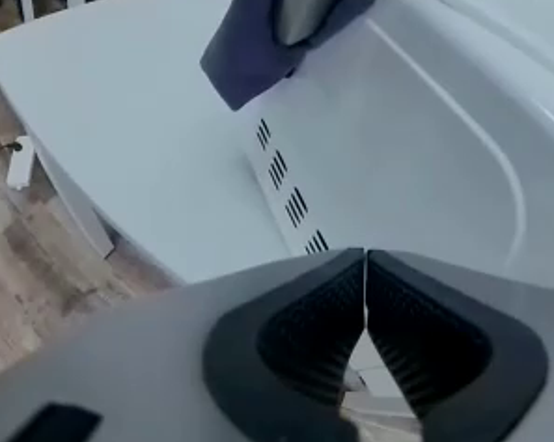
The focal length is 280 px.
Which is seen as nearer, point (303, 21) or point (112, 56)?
point (303, 21)

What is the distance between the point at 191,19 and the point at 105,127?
0.301 m

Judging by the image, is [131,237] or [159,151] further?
[159,151]

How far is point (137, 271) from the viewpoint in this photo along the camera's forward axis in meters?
1.005

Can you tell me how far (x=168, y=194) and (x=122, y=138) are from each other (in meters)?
0.092

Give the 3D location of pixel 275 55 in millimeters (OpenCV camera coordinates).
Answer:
(-6, -98, 153)

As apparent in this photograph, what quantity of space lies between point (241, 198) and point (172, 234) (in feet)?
0.256

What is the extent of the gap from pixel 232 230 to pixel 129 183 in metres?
0.115

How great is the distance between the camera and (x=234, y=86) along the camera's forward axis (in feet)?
0.563

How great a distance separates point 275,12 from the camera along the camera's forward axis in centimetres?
12.5

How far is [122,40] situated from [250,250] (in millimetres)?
386

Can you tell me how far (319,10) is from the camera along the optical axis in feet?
0.382

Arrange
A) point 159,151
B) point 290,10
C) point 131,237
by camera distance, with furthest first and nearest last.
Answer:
point 159,151 > point 131,237 > point 290,10

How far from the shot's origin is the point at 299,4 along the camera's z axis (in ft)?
0.348

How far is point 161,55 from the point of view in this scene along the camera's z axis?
1.284 ft

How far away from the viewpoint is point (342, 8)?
11.8cm

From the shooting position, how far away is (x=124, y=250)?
101.8cm

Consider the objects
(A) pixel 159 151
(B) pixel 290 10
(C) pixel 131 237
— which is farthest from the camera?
(A) pixel 159 151

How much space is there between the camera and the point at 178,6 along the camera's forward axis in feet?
1.535

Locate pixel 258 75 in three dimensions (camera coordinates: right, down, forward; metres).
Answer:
(-0.016, -0.089, 0.165)

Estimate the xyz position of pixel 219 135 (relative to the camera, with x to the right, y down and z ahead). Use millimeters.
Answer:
(-75, -102, 348)

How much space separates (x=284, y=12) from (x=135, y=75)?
12.93 inches

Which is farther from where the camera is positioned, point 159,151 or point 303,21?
point 159,151
